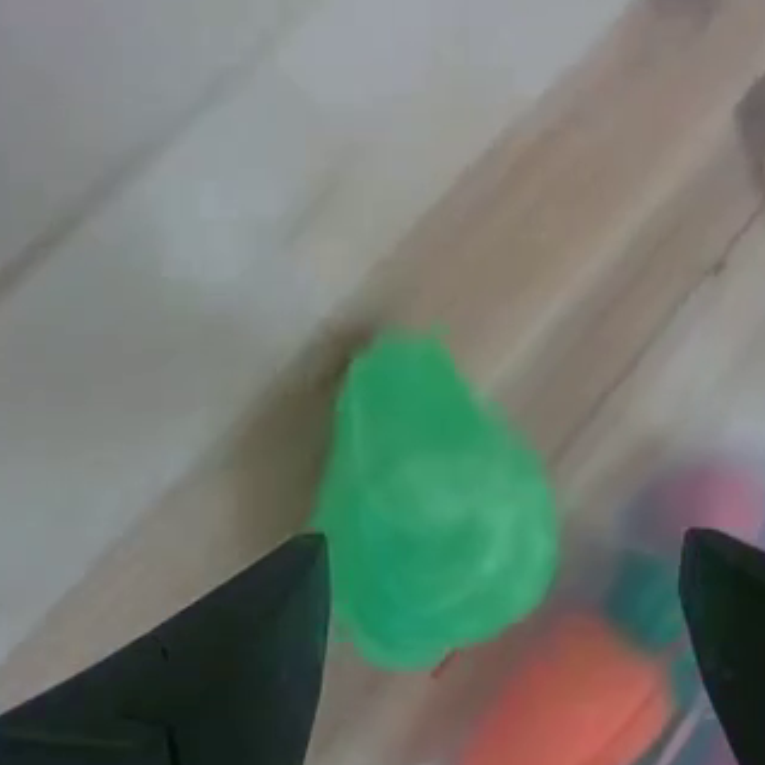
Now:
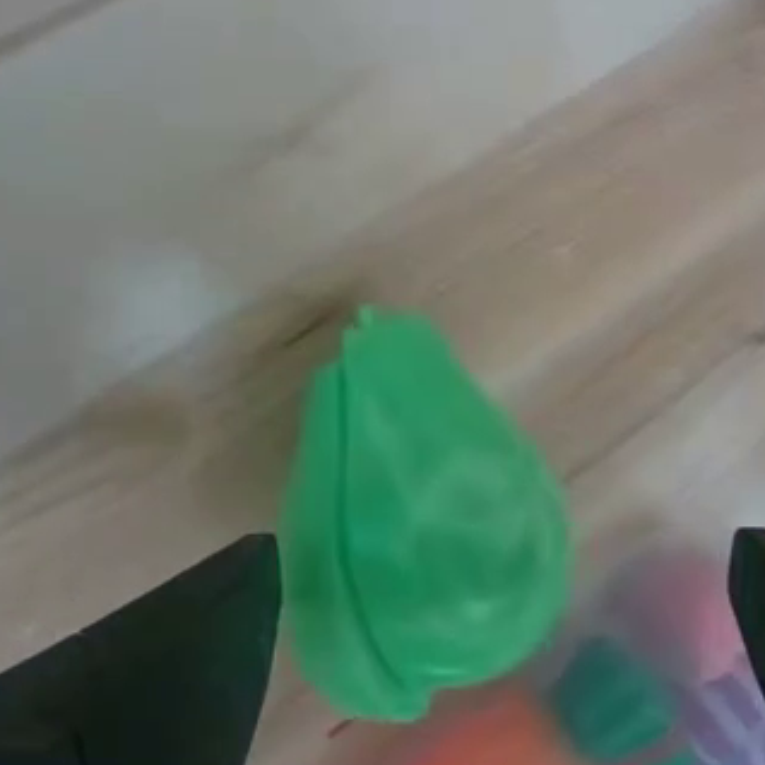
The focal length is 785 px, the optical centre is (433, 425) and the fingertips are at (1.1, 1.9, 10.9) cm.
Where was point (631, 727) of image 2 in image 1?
[675, 617]
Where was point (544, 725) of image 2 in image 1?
[605, 627]
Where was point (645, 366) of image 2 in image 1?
[625, 318]
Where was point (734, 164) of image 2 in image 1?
[664, 133]
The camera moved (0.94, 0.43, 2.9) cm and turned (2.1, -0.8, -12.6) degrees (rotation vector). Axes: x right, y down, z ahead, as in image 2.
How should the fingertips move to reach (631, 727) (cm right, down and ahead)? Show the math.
Match in image 1: (675, 617)
Lens distortion: small
Corrected for the turn = (675, 617) rotated by (-2.1, 0.8, 12.6) degrees = (638, 699)
Shift in y = 699 - 727 = -28 px
Pixels from centre = 699 - 425 = 274 px
Depth = (focal length × move down - pixels from centre × move ahead) / shift = (785 × 0.43 - 274 × 2.9) / (-28) = (337.55 - 794.6) / (-28) = -457.05 / (-28) = 16.3 cm
Right of the camera = (x - centre x) × depth / focal length = (631 - 433) × 16.3 / 785 = 4.1 cm
Down from the camera = (y - centre y) × depth / focal length = (727 - 425) × 16.3 / 785 = 6.3 cm
From the fingertips = (right, down, depth) - fingertips = (4.1, 6.3, 16.3) - (1.1, 1.9, 10.9) = (3.0, 4.4, 5.4) cm
Between the fingers? no
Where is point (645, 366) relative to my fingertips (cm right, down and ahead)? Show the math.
Match in image 1: (625, 318)
Lens distortion: small
Corrected for the turn = (625, 318) rotated by (-2.1, 0.8, 12.6) degrees = (652, 392)
Shift in y = 392 - 366 = 26 px
Pixels from centre = 392 - 425 = -33 px
Depth = (focal length × move down - pixels from centre × move ahead) / shift = (785 × 0.43 - (-33) × 2.9) / 26 = (337.55 - (-95.7)) / 26 = 433.25 / 26 = 16.7 cm
Right of the camera = (x - centre x) × depth / focal length = (645 - 433) × 16.7 / 785 = 4.5 cm
Down from the camera = (y - centre y) × depth / focal length = (366 - 425) × 16.7 / 785 = -1.3 cm
From the fingertips = (right, down, depth) - fingertips = (4.5, -1.3, 16.7) - (1.1, 1.9, 10.9) = (3.4, -3.2, 5.8) cm
Between the fingers? no
